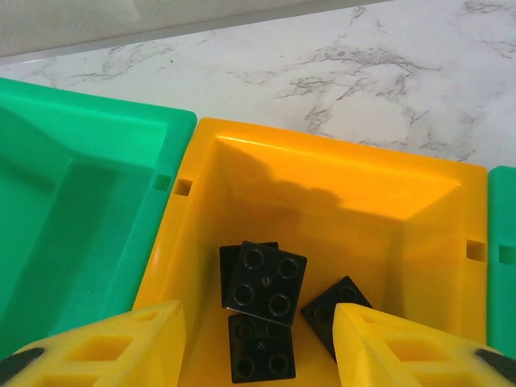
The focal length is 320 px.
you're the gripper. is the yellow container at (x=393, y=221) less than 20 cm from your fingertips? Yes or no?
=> yes
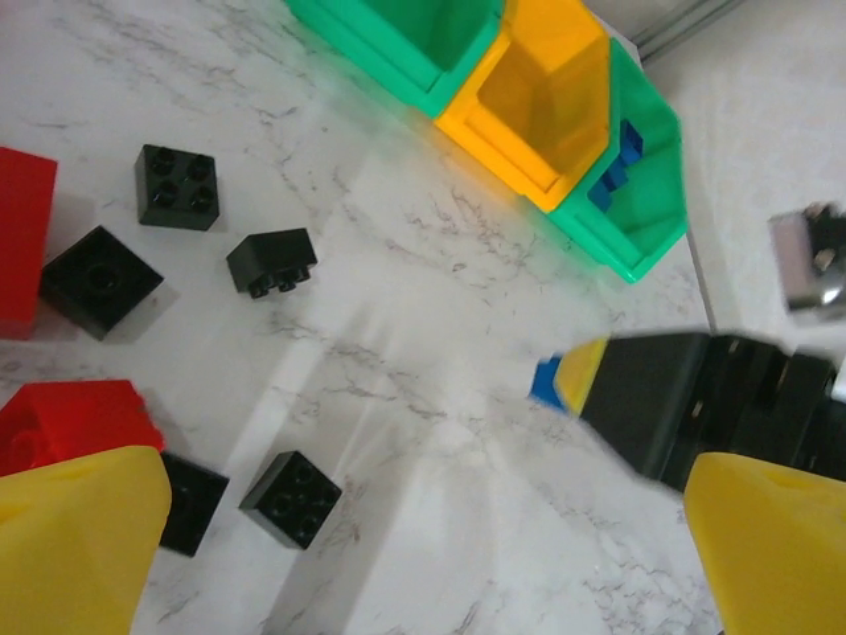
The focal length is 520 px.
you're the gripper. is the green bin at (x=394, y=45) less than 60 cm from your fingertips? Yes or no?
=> yes
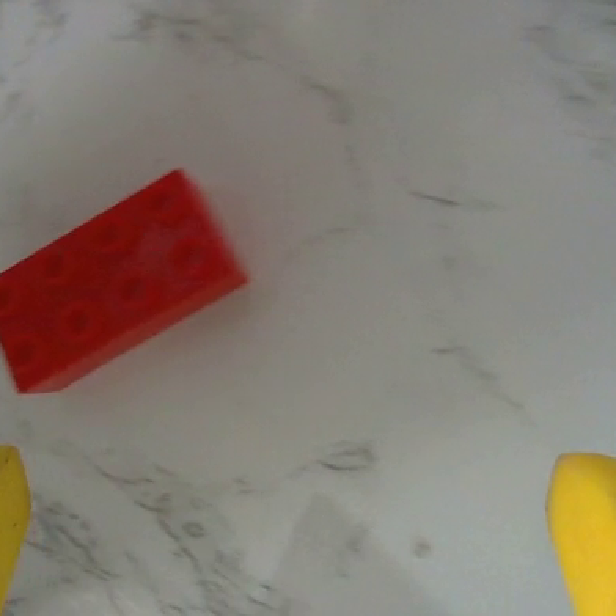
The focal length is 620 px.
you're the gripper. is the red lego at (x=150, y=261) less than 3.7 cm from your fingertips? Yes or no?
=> no
